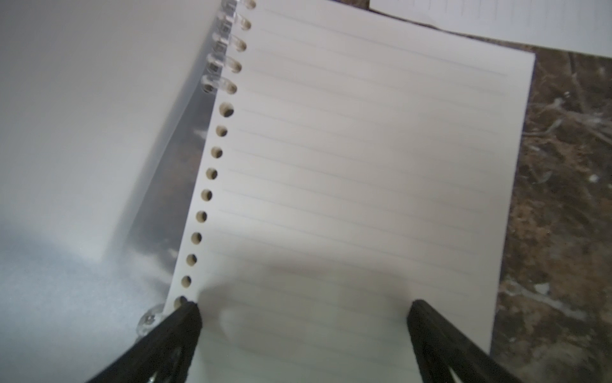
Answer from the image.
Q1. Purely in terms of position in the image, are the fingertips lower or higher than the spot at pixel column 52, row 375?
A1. higher

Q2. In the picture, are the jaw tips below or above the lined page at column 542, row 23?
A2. below

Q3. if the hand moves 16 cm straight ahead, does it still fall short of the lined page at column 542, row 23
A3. no

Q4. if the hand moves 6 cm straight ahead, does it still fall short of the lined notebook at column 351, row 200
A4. no

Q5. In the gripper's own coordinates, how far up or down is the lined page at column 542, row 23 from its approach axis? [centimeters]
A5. up: 11.1 cm

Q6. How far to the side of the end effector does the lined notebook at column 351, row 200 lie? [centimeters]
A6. right: 2.2 cm

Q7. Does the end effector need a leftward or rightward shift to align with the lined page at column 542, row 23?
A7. right

